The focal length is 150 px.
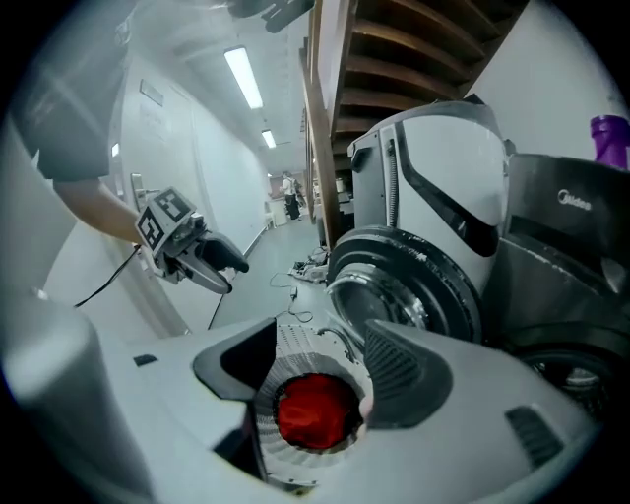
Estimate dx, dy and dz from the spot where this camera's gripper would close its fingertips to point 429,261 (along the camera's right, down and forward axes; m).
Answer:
(0.180, -0.034, 0.099)

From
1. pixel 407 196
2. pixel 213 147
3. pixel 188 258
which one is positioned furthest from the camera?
pixel 213 147

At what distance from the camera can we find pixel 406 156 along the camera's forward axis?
0.404 m

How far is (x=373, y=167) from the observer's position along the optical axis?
0.555m

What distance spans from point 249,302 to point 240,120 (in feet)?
11.253

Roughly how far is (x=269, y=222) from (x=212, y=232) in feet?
12.700

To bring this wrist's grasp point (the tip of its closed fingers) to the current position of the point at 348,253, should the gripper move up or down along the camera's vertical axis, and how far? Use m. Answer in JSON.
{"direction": "up", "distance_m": 0.042}

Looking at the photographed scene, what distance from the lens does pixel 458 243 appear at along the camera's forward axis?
344mm

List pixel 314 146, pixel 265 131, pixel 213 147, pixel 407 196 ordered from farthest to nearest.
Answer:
pixel 265 131, pixel 213 147, pixel 314 146, pixel 407 196

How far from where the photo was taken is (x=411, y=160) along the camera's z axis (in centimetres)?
39.2

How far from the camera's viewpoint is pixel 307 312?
1.030 metres

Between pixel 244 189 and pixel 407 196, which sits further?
pixel 244 189

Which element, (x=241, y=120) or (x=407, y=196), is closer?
(x=407, y=196)

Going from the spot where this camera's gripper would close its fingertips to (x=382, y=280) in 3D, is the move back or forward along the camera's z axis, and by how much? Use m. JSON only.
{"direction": "forward", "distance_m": 0.170}

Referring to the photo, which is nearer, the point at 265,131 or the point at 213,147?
the point at 213,147

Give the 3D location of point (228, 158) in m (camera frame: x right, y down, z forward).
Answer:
(-1.500, -1.471, 1.965)

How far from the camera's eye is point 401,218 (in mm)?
497

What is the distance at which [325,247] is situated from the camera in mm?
1828

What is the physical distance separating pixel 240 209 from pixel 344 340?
258.9 cm

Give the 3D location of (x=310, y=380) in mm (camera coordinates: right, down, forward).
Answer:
(-43, 546, 496)

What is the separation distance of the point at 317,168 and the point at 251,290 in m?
1.351

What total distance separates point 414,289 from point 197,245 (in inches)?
15.01

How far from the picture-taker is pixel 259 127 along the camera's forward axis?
2.699 meters

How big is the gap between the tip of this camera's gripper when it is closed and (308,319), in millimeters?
967

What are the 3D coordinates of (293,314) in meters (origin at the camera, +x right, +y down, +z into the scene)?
(-0.199, 0.481, 1.026)

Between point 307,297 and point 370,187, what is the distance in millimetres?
940

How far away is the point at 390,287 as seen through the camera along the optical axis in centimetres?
25.9
